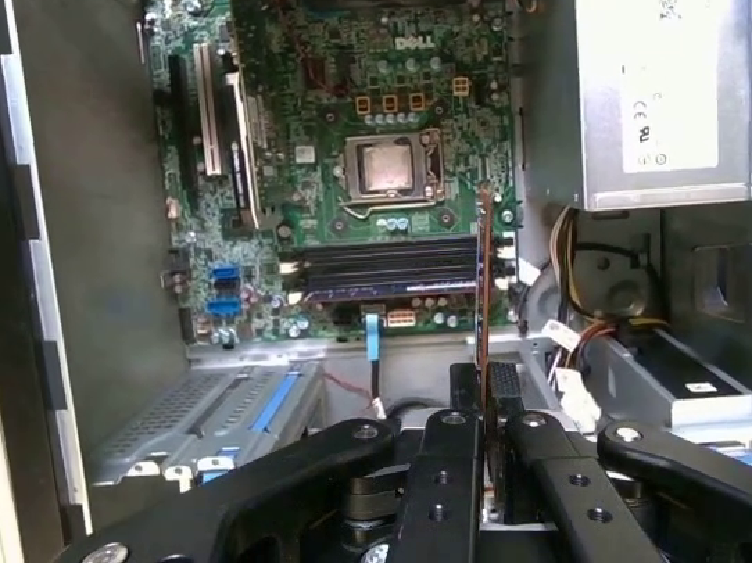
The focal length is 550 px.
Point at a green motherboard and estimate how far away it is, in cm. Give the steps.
Pixel: (372, 142)
Opposite edges: (163, 162), (512, 142)
Apparent size = √((512 - 163)² + (162 - 142)²) = 350 px
Physical size ≈ 24.3 cm
Depth = focal length · physical size / apparent size = 550 · 24.3 / 350 = 38.2 cm
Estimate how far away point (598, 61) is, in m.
0.237
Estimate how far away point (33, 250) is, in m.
0.233
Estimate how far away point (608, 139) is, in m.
0.242
